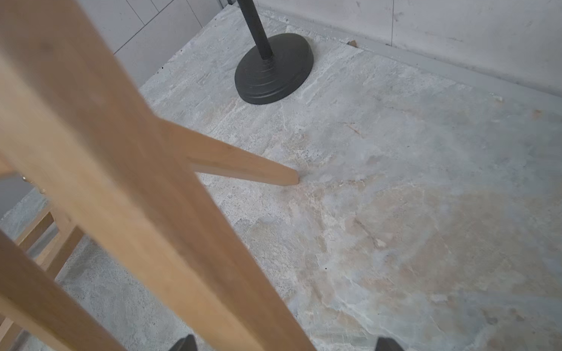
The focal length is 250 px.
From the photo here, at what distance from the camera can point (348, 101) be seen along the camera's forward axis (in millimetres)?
311

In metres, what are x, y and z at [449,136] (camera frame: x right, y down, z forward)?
(0.159, -0.033, 0.242)

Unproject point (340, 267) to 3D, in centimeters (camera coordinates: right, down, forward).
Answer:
(5.2, 7.6, 21.5)

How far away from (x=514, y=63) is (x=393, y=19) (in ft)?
0.453

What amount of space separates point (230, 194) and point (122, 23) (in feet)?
1.497

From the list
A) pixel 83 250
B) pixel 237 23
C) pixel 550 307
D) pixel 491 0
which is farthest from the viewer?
pixel 237 23

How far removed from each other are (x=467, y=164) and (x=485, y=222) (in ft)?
0.168

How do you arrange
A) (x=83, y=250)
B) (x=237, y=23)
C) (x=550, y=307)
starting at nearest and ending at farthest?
(x=550, y=307) → (x=83, y=250) → (x=237, y=23)

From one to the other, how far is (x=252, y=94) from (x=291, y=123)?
0.256 ft

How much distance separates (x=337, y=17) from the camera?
15.38 inches

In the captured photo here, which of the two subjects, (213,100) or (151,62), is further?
(151,62)

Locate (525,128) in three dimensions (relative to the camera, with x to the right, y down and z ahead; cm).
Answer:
(21.2, -3.8, 22.3)

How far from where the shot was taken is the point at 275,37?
404 mm

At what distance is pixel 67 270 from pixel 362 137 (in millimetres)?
416

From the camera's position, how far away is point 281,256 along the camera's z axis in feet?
0.787

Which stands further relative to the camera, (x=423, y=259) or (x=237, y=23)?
(x=237, y=23)

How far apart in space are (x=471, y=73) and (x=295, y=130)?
0.191 metres

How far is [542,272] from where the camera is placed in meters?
0.166

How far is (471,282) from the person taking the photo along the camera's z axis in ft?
0.581

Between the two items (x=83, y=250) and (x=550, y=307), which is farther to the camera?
(x=83, y=250)

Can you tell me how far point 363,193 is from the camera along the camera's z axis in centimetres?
24.3

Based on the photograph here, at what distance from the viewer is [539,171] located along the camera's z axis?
7.90 inches

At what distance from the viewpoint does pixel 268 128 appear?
338 millimetres
